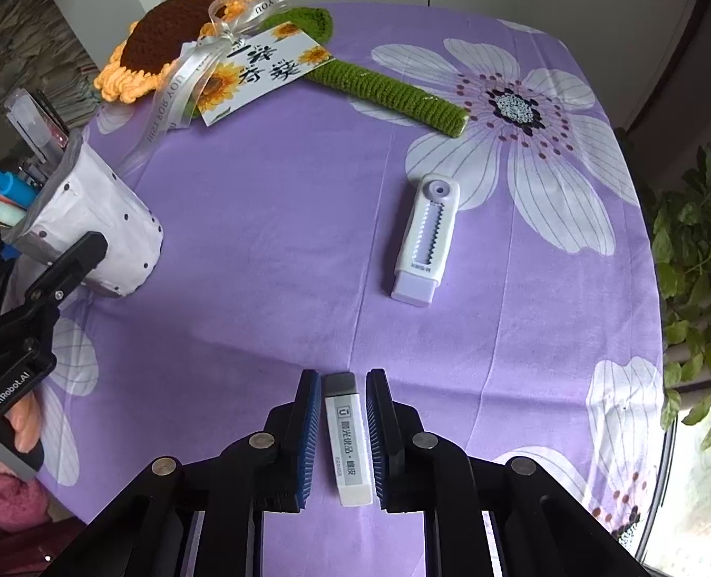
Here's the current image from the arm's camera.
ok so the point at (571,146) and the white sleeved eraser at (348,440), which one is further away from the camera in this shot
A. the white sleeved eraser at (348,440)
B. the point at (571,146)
B
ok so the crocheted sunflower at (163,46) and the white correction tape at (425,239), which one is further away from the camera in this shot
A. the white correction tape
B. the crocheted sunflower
B
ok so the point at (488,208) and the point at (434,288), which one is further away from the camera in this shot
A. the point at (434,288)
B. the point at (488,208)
B
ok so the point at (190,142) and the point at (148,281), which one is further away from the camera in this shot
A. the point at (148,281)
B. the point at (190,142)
B
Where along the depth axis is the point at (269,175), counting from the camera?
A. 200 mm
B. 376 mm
A
